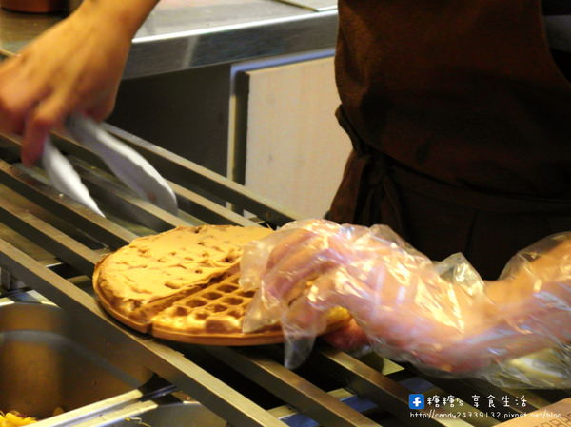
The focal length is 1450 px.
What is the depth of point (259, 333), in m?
0.977
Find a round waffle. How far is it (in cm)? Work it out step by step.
Position in the image: (187, 286)
Edge pixels: (93, 273), (348, 315)
Apparent size = sqrt((348 - 93)^2 + (315 - 273)^2) = 258 px
Physical size ≈ 18.5 cm
Depth = focal length * physical size / apparent size = 1450 * 18.5 / 258 = 104.0 cm
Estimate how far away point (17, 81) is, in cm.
106.9
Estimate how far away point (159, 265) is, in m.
1.061
